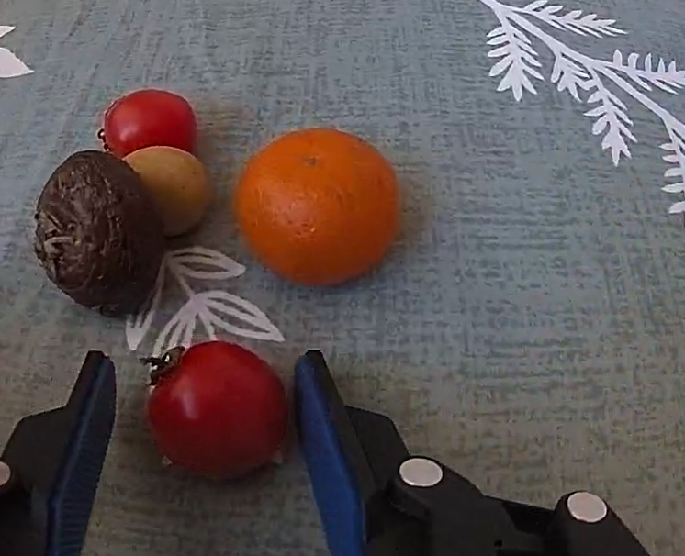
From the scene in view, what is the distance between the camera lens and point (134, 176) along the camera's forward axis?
122 millimetres

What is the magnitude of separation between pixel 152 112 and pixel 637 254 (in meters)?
0.15

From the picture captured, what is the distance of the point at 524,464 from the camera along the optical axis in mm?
120

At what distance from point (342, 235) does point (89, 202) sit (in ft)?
0.19

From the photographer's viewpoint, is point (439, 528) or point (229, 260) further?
point (229, 260)

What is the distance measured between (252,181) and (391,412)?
0.205 feet

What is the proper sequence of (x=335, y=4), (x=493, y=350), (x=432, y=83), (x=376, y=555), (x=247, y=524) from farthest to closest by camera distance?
(x=335, y=4) → (x=432, y=83) → (x=493, y=350) → (x=247, y=524) → (x=376, y=555)

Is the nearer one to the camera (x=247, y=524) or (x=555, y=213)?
(x=247, y=524)

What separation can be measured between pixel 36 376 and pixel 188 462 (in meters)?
0.05

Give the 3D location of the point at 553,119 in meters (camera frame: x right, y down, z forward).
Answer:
(0.073, -0.050, 0.176)

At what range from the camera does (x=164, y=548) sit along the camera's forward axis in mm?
107

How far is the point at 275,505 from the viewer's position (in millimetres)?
114

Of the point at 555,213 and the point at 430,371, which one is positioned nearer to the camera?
the point at 430,371

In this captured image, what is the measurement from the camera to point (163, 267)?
145 mm

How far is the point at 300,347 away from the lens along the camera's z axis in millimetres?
135

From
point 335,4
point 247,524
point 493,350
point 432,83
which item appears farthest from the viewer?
point 335,4

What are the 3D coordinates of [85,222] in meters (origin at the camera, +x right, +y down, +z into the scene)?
(-0.057, -0.012, 0.117)

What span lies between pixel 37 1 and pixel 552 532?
28.2cm

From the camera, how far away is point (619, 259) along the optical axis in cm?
14.8

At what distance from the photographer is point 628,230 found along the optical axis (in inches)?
6.04

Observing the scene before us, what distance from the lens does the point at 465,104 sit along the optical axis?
0.584 feet

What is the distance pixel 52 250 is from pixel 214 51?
0.11 m

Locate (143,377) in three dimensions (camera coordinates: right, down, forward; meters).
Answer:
(-0.047, 0.025, 0.129)
